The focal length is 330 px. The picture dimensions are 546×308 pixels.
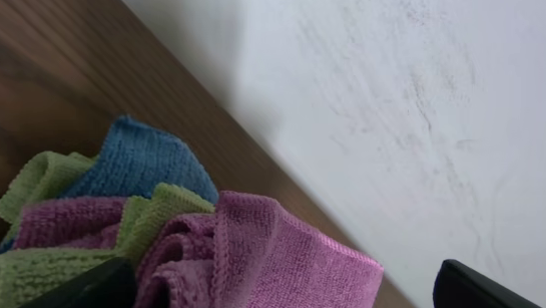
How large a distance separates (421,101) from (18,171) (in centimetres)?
27.8

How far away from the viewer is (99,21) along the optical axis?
219mm

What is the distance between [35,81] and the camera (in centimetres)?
18.9

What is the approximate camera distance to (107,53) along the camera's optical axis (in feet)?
0.725

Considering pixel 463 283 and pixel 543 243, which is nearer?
pixel 463 283

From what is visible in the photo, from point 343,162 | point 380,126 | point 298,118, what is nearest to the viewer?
point 380,126

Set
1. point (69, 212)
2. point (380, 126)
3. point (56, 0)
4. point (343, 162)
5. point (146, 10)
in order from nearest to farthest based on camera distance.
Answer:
point (69, 212) < point (56, 0) < point (146, 10) < point (380, 126) < point (343, 162)

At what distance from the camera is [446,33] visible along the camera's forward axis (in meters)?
0.215

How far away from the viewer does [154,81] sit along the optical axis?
0.245 meters

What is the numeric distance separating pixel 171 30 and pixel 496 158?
0.298 m

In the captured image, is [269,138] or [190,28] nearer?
[190,28]

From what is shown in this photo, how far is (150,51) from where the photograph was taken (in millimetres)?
245

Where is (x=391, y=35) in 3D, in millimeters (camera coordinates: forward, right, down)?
(228, 84, -84)

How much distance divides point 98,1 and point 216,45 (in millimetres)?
89

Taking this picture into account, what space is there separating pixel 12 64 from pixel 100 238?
0.368ft

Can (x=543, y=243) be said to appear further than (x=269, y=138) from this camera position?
Yes

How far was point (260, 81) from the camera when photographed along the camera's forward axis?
0.970ft

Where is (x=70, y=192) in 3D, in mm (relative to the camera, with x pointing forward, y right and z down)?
(161, -99, 19)

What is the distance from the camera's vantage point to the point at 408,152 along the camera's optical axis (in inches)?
12.41

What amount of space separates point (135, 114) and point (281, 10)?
5.05 inches

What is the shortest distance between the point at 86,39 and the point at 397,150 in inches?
10.76

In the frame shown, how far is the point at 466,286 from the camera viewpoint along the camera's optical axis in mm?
77

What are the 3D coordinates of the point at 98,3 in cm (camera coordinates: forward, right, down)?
(22.0, -11.6, -10.0)
